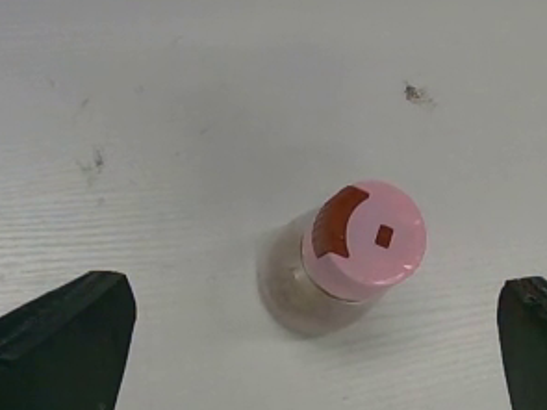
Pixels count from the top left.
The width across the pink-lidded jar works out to 46 mm.
